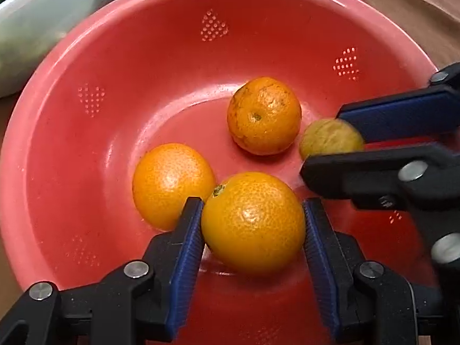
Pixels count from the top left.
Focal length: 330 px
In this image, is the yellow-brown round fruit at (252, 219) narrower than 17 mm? no
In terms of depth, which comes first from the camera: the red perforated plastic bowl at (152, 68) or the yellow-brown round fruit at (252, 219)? yellow-brown round fruit
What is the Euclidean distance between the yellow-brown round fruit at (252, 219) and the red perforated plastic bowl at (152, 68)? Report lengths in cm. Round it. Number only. 11
